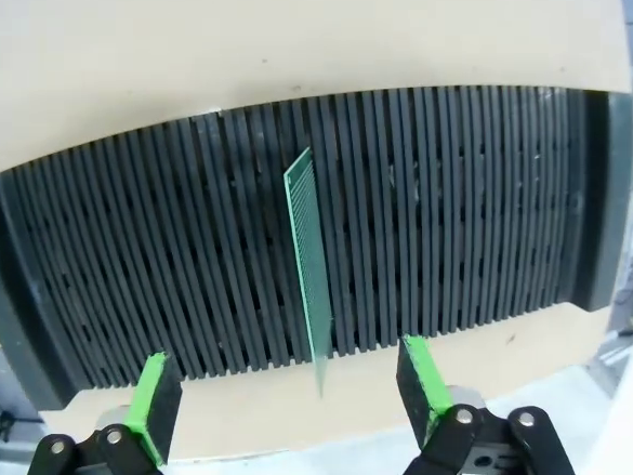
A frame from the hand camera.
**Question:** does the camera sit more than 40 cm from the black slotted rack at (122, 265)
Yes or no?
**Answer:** No

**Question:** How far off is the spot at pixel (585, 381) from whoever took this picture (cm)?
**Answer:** In camera coordinates, the spot at pixel (585, 381) has a depth of 54.3 cm.

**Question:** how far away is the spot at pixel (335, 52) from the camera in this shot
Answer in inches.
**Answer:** The depth of the spot at pixel (335, 52) is 8.8 in.

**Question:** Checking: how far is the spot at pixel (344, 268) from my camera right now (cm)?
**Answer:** The camera sees the spot at pixel (344, 268) at a depth of 24.8 cm.

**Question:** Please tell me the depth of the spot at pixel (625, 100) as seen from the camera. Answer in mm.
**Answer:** Along the camera's viewing axis, the spot at pixel (625, 100) is 207 mm out.

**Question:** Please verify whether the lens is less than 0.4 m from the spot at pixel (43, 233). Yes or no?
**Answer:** Yes

